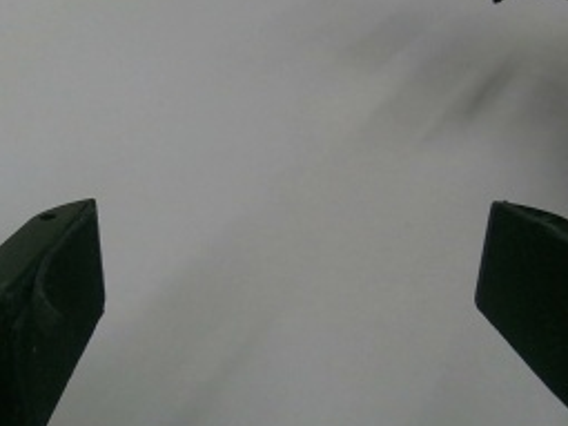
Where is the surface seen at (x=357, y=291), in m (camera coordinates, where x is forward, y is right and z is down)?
(0.225, 0.033, 0.036)

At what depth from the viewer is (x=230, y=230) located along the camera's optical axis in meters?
0.23

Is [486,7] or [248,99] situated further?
[486,7]

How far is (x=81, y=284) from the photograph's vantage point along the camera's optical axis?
8.3 cm

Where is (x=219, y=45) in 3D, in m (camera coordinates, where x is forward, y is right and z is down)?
(0.311, -0.042, -0.108)

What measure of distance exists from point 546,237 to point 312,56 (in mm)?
268

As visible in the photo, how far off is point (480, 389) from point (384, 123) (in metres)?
0.16

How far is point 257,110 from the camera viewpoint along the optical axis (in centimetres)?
28.3

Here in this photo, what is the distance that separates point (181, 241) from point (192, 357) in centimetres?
5.4

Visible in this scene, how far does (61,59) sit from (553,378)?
274mm

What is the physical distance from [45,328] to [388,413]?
15.8 cm

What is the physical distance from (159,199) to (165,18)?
0.15 metres

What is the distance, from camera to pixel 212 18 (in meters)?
0.33

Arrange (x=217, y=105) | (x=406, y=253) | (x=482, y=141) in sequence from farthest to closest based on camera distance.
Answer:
(x=482, y=141)
(x=217, y=105)
(x=406, y=253)

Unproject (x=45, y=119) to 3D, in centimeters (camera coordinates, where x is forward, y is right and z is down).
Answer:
(23.6, -12.1, -4.8)

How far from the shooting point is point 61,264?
7.7 centimetres

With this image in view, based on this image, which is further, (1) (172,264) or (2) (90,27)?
(2) (90,27)

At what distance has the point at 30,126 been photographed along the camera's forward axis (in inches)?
9.08

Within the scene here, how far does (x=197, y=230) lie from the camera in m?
0.22

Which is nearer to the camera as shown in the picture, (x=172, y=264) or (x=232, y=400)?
(x=232, y=400)

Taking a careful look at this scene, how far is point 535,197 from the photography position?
302mm

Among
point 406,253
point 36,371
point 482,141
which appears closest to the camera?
point 36,371

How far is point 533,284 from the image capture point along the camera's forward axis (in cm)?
9.0
